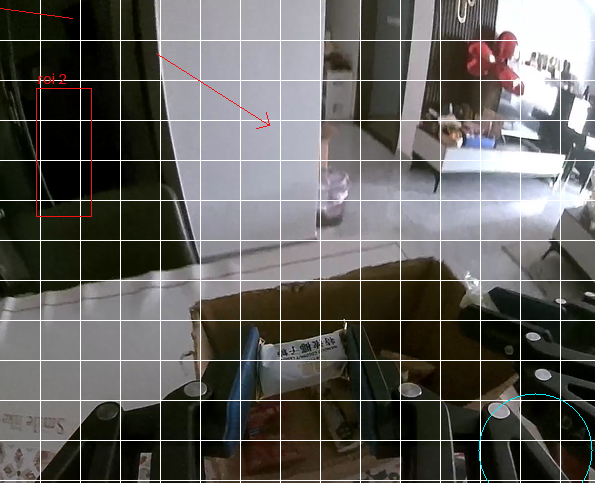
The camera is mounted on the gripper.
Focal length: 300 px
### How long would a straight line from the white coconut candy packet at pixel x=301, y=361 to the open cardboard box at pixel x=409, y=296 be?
roughly 8.6 inches

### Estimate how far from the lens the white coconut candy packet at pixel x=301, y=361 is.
roughly 4.4 inches

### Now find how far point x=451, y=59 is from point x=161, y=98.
roughly 80.6 inches

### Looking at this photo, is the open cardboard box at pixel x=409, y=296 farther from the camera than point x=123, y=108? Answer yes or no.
no

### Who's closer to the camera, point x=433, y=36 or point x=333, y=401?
point x=333, y=401

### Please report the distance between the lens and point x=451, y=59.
roughly 70.2 inches

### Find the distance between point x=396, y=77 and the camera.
roughly 94.1 inches

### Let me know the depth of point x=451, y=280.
roughly 10.1 inches

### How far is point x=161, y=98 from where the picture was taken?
roughly 36.3 inches

